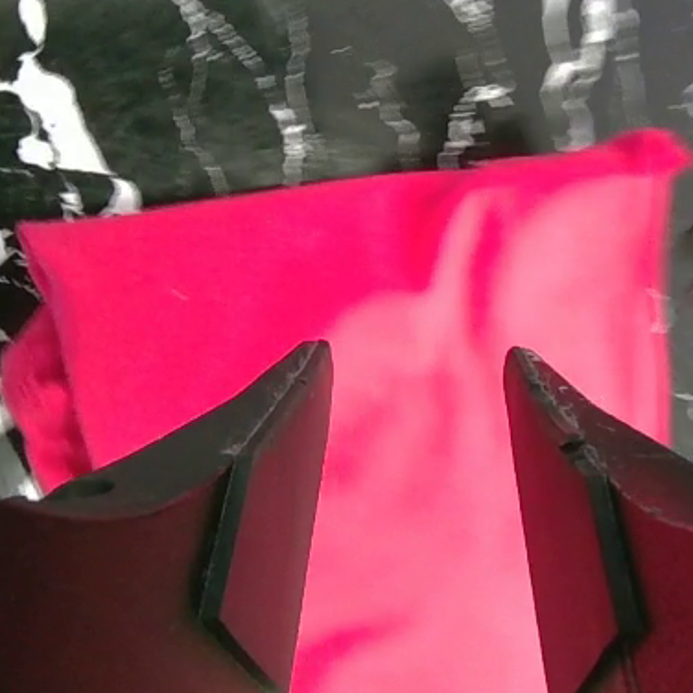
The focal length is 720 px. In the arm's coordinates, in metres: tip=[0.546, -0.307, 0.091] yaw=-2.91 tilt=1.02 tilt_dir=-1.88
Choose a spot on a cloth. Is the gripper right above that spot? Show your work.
Cloth: pixel (426, 275)
Spot straight below the gripper: (295, 340)
Gap right in the picture ≈ 0.039 m
Gap up in the picture ≈ 0.017 m
Picture right, in the arm's axes = (cos(yaw), sin(yaw)) = (cos(-2.91), sin(-2.91)) = (-0.973, -0.230)
Picture up, in the arm's axes = (-sin(yaw), cos(yaw)) = (0.230, -0.973)
Move = gap right · picture right + gap up · picture up = 0.039 · (-0.973, -0.230) + 0.017 · (0.230, -0.973) = (-0.034, -0.026) m
Target = tip + move = (0.546, -0.307) + (-0.034, -0.026) = (0.512, -0.333) m
Distance to move = √((-0.034)² + (-0.026)²) = 0.043 m
Lined up (within 0.02 m)? 0.043 ≥ 0.02, so no
